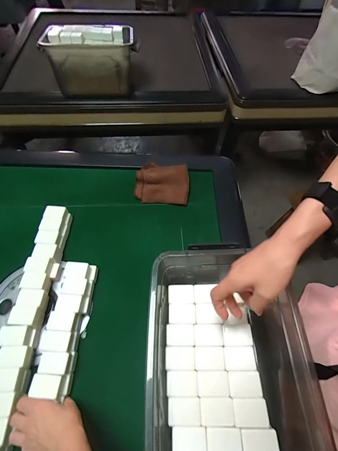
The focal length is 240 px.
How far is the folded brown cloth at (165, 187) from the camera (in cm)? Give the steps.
Edges: (135, 184), (189, 184)
Physical span ≈ 16.0 cm
Apparent span = 189 - 135 = 54 px
Depth = focal length × physical span / apparent span = 240 × 16.0 / 54 = 71.1 cm
